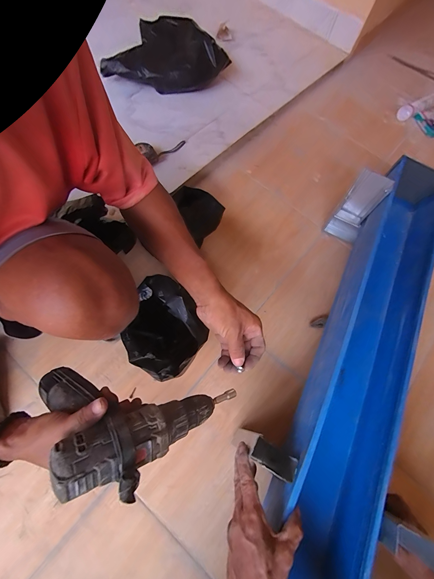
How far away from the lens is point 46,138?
0.243 metres

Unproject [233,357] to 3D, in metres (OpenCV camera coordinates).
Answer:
(0.023, 0.099, 0.372)

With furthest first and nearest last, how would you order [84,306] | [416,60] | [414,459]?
[416,60], [414,459], [84,306]

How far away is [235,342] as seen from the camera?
0.363 meters

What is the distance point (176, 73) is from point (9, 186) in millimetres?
779

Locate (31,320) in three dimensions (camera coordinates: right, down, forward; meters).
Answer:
(-0.172, 0.028, 0.236)

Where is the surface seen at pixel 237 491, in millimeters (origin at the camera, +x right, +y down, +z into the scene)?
(31, 295, 372)

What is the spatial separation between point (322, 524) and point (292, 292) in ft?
1.518

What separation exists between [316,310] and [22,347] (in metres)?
0.691

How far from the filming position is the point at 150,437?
0.269 meters

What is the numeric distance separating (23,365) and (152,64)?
2.958 feet

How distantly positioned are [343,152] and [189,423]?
3.097 ft

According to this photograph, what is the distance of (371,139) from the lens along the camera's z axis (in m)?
0.879

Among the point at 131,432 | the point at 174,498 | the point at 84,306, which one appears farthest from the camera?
the point at 174,498

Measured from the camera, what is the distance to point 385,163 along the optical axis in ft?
2.721

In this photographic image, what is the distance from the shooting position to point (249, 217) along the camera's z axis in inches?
29.81

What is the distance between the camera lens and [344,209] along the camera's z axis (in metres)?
0.688

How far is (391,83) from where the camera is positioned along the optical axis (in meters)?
0.978

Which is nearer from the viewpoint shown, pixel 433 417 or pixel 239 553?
pixel 239 553

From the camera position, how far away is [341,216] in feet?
2.306

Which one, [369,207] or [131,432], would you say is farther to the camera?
[369,207]

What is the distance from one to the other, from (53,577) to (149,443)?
442 mm

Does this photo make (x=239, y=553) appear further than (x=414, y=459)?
No
